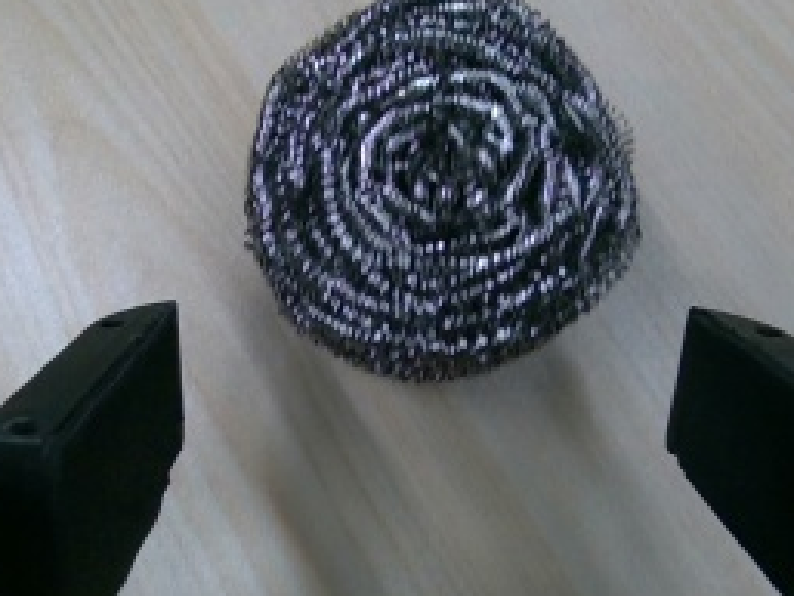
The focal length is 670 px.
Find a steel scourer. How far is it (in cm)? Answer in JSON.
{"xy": [443, 177], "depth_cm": 9.2}
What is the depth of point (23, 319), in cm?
13.2
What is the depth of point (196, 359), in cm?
12.9
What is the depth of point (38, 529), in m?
0.062
